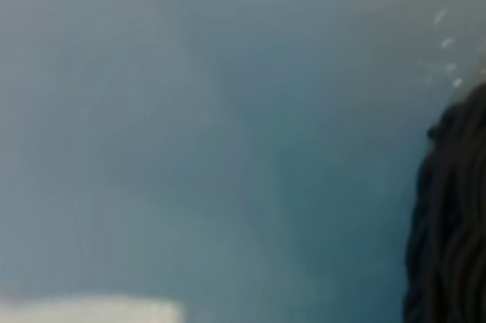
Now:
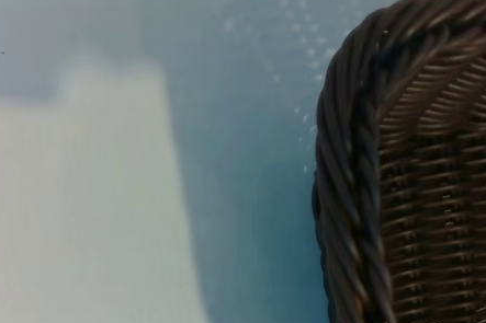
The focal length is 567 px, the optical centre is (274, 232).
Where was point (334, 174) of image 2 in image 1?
moved
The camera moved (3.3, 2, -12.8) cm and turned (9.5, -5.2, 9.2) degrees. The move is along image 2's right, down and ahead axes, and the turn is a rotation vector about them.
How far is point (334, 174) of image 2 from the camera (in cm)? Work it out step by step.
In image 1: it moved, so can't triangulate
Depth ≈ 14.3 cm
